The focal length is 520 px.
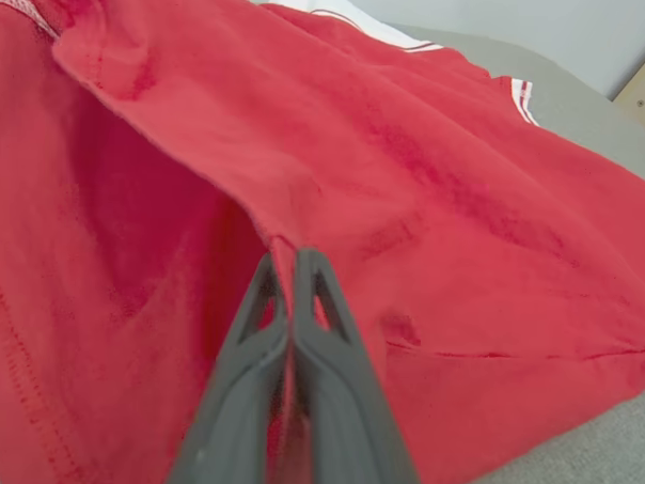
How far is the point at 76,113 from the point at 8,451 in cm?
12.3

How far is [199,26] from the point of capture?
22.6 cm

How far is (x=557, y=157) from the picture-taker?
338 mm

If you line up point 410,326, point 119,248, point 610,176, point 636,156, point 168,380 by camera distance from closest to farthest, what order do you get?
point 168,380, point 119,248, point 410,326, point 610,176, point 636,156

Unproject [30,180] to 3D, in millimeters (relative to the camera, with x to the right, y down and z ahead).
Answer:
(-99, -21, 170)

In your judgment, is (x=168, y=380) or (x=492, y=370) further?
(x=492, y=370)

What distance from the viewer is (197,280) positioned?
0.160 m

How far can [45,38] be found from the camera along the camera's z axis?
201 mm

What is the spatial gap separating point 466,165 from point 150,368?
186 millimetres

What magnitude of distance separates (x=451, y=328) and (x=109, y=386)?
0.439 feet

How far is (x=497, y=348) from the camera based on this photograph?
221 millimetres

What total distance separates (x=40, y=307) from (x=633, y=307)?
260mm

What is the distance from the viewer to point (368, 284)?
20.5 centimetres

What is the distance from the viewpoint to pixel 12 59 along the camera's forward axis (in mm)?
189

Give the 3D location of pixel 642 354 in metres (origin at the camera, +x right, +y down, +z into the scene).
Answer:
(0.153, 0.054, 0.256)

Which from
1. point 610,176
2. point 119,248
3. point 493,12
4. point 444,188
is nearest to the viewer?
point 119,248

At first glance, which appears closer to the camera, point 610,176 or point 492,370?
point 492,370

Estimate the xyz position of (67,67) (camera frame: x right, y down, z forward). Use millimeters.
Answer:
(-92, -63, 181)

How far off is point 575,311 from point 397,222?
3.91 inches

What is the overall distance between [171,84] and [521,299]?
0.182 metres

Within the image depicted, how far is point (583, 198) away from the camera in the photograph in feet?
1.087

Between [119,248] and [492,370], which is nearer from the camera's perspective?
[119,248]

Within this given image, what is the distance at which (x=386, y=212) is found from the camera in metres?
0.234
